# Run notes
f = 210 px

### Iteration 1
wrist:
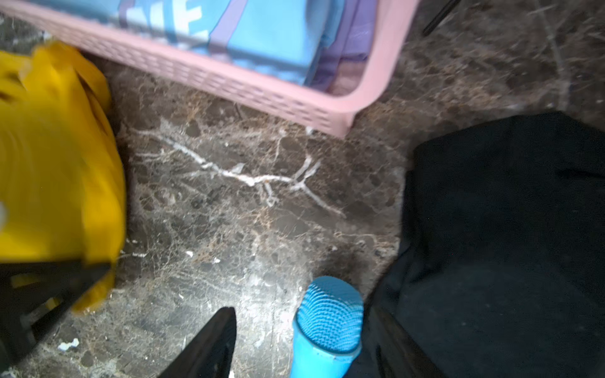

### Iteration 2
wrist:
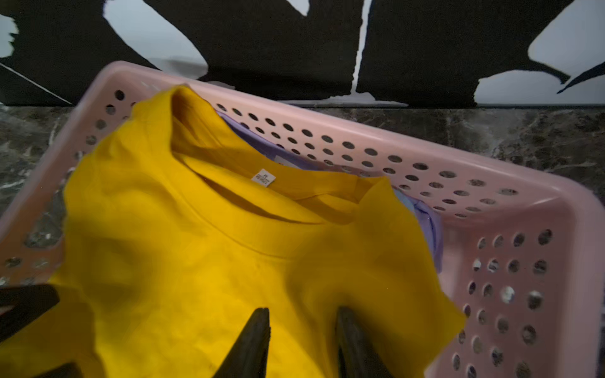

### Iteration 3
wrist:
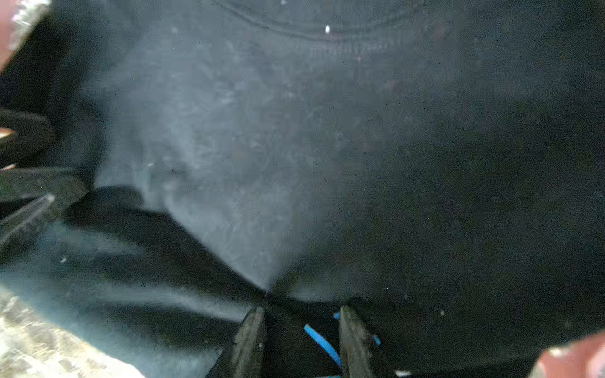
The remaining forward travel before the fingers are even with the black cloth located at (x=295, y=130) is 4.2cm.
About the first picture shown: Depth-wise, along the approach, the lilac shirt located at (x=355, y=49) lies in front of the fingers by 13.1cm.
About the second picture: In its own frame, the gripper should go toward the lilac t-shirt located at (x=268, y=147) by 2.8cm to the left and 4.0cm up.
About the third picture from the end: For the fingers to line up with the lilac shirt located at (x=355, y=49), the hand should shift 4.2cm to the right.
